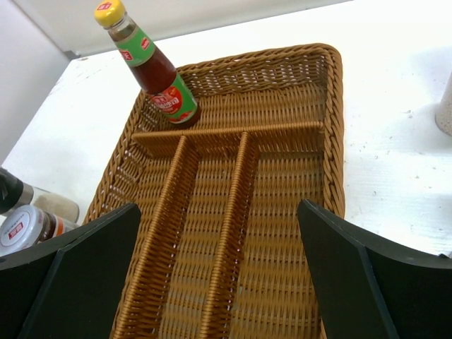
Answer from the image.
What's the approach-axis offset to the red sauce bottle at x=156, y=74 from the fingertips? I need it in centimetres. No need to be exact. 23
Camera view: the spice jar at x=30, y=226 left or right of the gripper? left
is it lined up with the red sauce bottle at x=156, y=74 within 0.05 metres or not No.
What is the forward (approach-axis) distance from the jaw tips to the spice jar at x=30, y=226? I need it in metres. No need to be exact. 0.08
